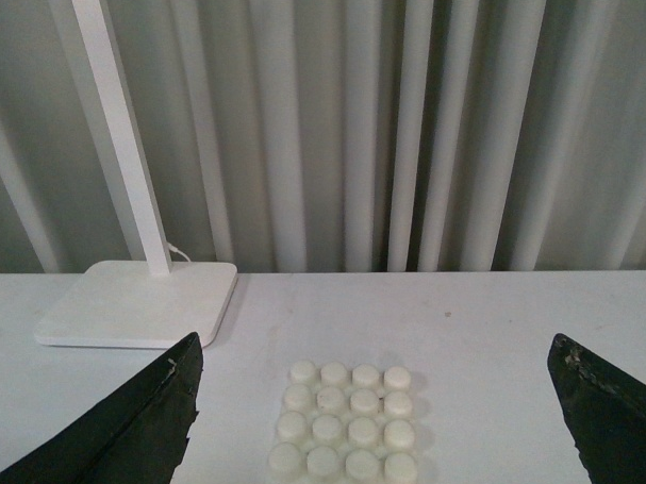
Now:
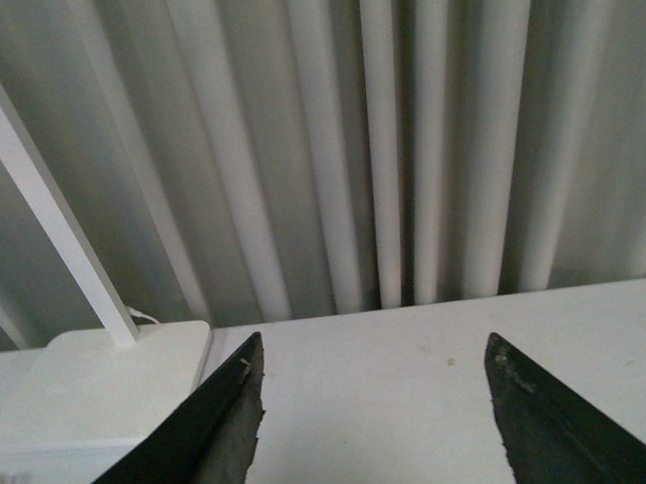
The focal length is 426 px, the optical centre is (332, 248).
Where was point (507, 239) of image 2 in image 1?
[503, 223]
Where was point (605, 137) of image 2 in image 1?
[593, 139]
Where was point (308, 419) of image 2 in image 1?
[322, 344]
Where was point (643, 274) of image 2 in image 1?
[617, 267]
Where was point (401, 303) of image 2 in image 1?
[406, 271]
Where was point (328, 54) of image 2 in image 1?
[374, 35]
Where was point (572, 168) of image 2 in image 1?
[564, 159]
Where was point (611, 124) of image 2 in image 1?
[599, 128]
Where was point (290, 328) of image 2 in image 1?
[307, 278]
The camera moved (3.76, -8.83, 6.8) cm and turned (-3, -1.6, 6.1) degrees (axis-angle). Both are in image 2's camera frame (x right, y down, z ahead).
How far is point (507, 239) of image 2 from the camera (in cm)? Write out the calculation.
In image 1: (503, 223)
Lens distortion: small
Without the rotation = (503, 223) rotated by (3, 1.6, -6.1) degrees = (513, 181)
Disparity in y = 181 − 239 = -58 px
Pixels from centre = 181 − 248 = -67 px
Depth = (focal length × move down − pixels from centre × move ahead) / disparity = (426 × (-8.83) − (-67) × 6.8) / (-58) = (-3761.58 − (-455.6)) / (-58) = -3305.98 / (-58) = 57.0 cm
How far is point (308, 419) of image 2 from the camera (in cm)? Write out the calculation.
In image 1: (322, 344)
Lens distortion: small
Without the rotation = (322, 344) rotated by (3, 1.6, -6.1) degrees = (343, 321)
Disparity in y = 321 − 419 = -98 px
Pixels from centre = 321 − 248 = 73 px
Depth = (focal length × move down − pixels from centre × move ahead) / disparity = (426 × (-8.83) − 73 × 6.8) / (-98) = (-3761.58 − 496.4) / (-98) = -4257.98 / (-98) = 43.4 cm
